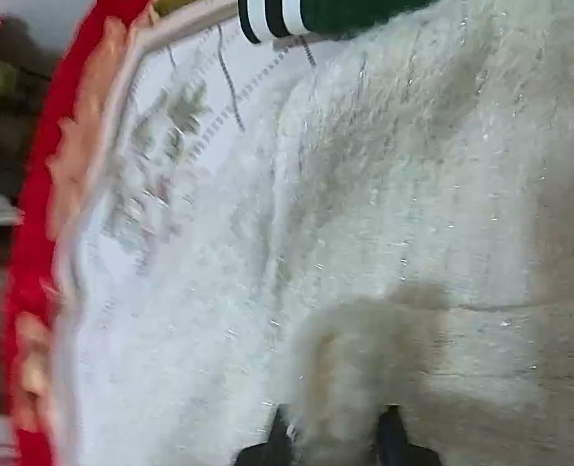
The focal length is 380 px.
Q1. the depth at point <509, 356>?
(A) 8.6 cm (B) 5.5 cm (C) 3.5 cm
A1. (A) 8.6 cm

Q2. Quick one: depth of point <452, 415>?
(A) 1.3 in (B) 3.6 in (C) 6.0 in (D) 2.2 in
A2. (B) 3.6 in

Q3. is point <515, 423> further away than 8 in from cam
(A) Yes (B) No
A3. (B) No

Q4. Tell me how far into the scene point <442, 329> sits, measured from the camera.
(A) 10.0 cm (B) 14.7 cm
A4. (A) 10.0 cm

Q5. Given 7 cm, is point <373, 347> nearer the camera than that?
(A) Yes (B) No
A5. (B) No

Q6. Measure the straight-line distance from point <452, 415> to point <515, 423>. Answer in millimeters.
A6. 18 mm

